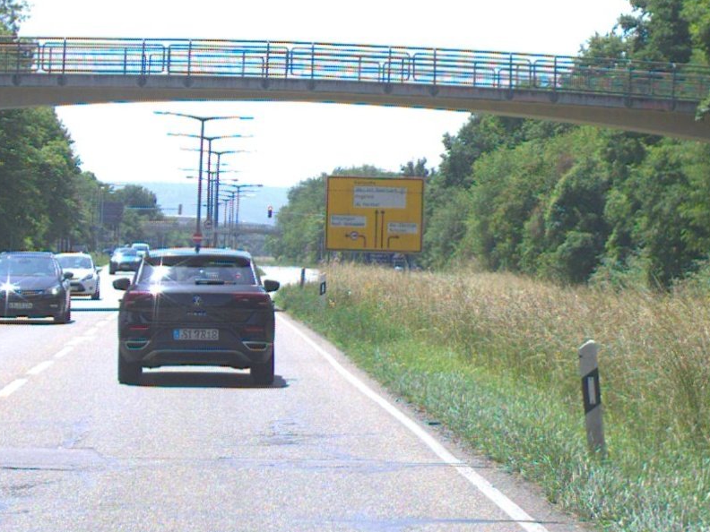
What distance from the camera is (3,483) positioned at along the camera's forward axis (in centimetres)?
1940

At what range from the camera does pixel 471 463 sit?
2196 centimetres

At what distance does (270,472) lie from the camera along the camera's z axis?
20636 millimetres

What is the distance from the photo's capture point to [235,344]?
109 ft

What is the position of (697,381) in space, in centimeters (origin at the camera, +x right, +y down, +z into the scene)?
(261, 88, 2357)

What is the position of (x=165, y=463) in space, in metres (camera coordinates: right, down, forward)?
(-1.32, 1.36, 21.28)

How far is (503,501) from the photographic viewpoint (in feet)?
60.2

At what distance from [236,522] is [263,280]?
16.5 metres

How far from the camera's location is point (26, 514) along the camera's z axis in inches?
679

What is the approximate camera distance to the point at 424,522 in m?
17.1

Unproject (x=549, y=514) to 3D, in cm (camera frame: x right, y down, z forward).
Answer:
(111, 141, 1757)

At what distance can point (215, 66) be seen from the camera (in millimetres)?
79945

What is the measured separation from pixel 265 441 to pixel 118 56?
56422 mm

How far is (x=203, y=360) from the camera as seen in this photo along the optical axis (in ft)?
109
